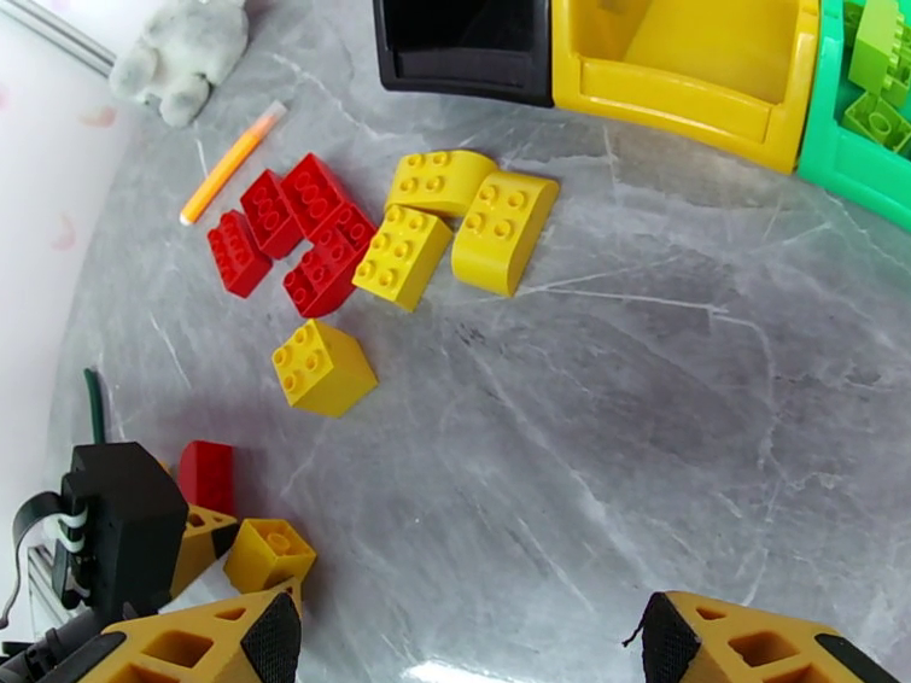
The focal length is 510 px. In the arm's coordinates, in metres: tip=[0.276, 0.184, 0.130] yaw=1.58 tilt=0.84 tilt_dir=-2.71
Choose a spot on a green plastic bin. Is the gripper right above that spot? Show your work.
Green plastic bin: at (842, 162)
Going straight down, the gripper lands at: (593, 558)
Offset right in the image ≈ 0.129 m
Offset up in the image ≈ 0.141 m
Image right, in the arm's axes = (cos(yaw), sin(yaw)) = (cos(1.58), sin(1.58)) = (-0.009, 1.000)
Image up, in the arm's axes = (-sin(yaw), cos(yaw)) = (-1.000, -0.009)
Move = offset right × image right + offset up × image up = 0.129 × (-0.009, 1.000) + 0.141 × (-1.000, -0.009) = (-0.142, 0.128) m
New position = tip + move = (0.276, 0.184) + (-0.142, 0.128) = (0.134, 0.312) m
Length of the move = √((-0.142)² + 0.128²) = 0.191 m
Lined up (within 0.02 m)? 0.191 ≥ 0.02, so no
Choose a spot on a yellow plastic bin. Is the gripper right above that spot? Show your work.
Yellow plastic bin: at (718, 73)
Going straight down, the gripper lands at: (593, 558)
Offset right in the image ≈ 0.098 m
Offset up in the image ≈ 0.234 m
Image right, in the arm's axes = (cos(yaw), sin(yaw)) = (cos(1.58), sin(1.58)) = (-0.009, 1.000)
Image up, in the arm's axes = (-sin(yaw), cos(yaw)) = (-1.000, -0.009)
Move = offset right × image right + offset up × image up = 0.098 × (-0.009, 1.000) + 0.234 × (-1.000, -0.009) = (-0.235, 0.096) m
New position = tip + move = (0.276, 0.184) + (-0.235, 0.096) = (0.041, 0.280) m
Length of the move = √((-0.235)² + 0.096²) = 0.254 m
Lined up (within 0.02 m)? 0.254 ≥ 0.02, so no
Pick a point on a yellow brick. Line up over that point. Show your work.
Yellow brick: at (507, 215)
Going straight down, the gripper lands at: (593, 558)
Offset right in the image ≈ -0.026 m
Offset up in the image ≈ 0.153 m
Image right, in the arm's axes = (cos(yaw), sin(yaw)) = (cos(1.58), sin(1.58)) = (-0.009, 1.000)
Image up, in the arm's axes = (-sin(yaw), cos(yaw)) = (-1.000, -0.009)
Move = offset right × image right + offset up × image up = -0.026 × (-0.009, 1.000) + 0.153 × (-1.000, -0.009) = (-0.153, -0.027) m
New position = tip + move = (0.276, 0.184) + (-0.153, -0.027) = (0.123, 0.157) m
Length of the move = √((-0.153)² + (-0.027)²) = 0.155 m
Lined up before moving (within 0.02 m)? 0.155 ≥ 0.02, so no
